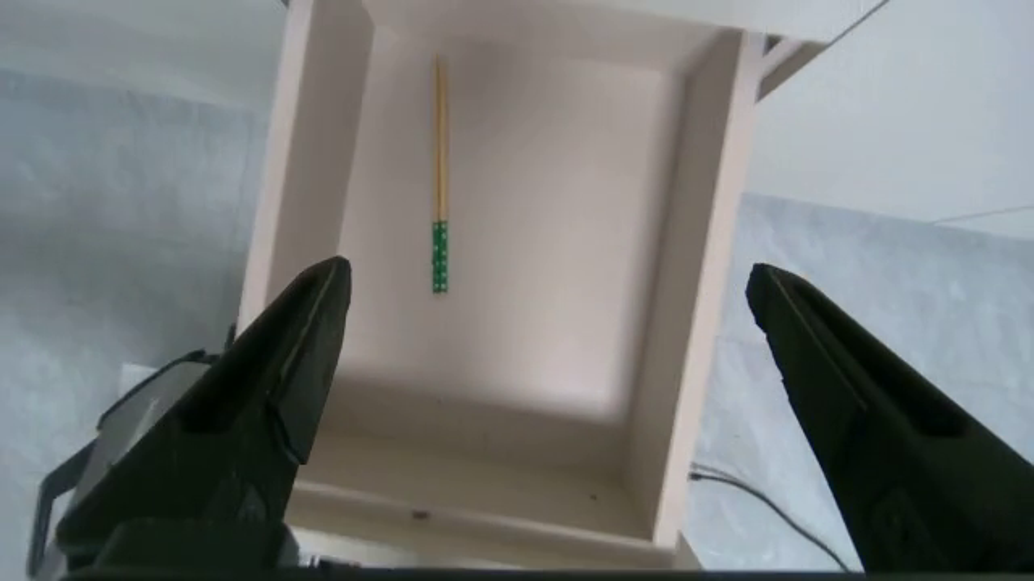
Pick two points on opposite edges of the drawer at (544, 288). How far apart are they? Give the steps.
Physical size ≈ 36.3 cm
Endpoints: (253, 241), (718, 317)
Apparent size = sqrt((718 - 253)^2 + (317 - 241)^2) = 471 px
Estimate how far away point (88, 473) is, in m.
0.68
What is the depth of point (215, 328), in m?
0.93
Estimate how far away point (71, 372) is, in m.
0.96
